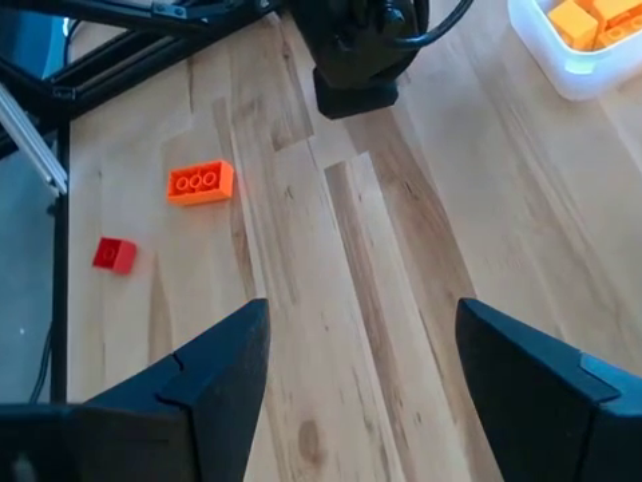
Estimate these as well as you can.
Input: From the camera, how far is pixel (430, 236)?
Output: 345 mm
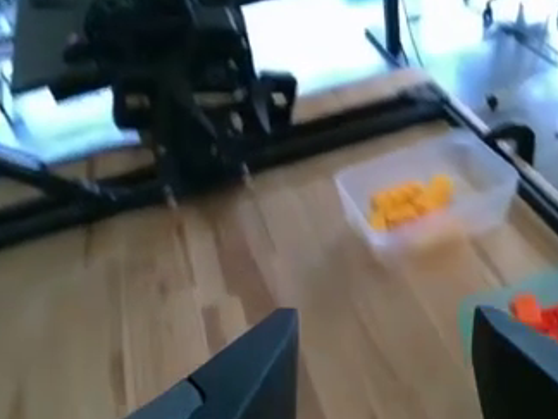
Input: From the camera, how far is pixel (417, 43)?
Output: 3069 mm
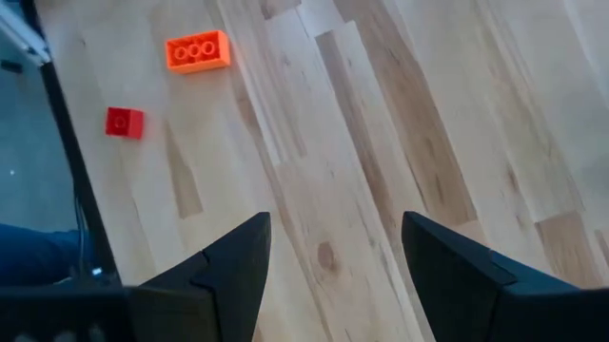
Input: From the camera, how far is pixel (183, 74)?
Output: 353 mm
